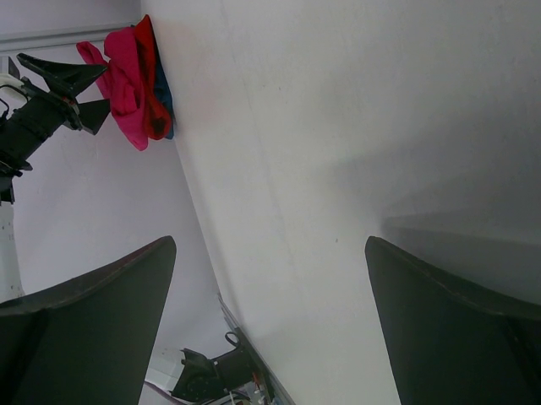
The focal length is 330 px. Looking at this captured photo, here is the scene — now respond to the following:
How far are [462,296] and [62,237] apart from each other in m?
0.90

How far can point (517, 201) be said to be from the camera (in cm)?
9.1

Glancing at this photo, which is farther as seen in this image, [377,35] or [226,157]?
[226,157]

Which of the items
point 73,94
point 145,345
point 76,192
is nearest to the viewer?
point 145,345

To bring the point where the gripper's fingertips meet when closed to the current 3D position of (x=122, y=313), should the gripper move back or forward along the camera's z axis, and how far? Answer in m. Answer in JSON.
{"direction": "back", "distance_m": 0.051}

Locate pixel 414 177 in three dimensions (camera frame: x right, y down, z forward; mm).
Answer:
(54, -8, 123)

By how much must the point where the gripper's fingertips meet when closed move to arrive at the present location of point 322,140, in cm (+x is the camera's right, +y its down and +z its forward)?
(2.9, -5.0, 2.7)

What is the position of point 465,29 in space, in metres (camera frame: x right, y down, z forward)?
(0.054, -0.047, 0.091)

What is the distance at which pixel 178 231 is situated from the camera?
0.89 meters

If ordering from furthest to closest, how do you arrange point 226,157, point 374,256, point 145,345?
point 226,157, point 374,256, point 145,345

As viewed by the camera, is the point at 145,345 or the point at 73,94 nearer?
the point at 145,345

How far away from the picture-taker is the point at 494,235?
0.10 meters

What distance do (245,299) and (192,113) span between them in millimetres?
301

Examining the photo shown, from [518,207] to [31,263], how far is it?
93.4 centimetres

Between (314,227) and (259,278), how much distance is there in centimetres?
20.3

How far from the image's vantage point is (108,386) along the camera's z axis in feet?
0.29

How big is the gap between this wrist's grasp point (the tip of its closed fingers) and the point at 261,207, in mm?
162

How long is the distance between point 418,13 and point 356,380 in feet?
0.73

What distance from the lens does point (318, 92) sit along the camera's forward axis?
168mm

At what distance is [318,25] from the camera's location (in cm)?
15.2

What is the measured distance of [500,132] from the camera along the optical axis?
0.295 ft

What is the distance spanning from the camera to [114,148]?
828 mm

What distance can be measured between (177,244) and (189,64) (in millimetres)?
576

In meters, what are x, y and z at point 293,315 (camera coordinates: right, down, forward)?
(0.021, 0.111, 0.314)

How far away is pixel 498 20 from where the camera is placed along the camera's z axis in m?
0.08

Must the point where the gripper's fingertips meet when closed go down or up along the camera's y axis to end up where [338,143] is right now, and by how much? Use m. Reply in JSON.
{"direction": "up", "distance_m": 0.046}

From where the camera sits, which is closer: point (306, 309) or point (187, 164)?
point (306, 309)
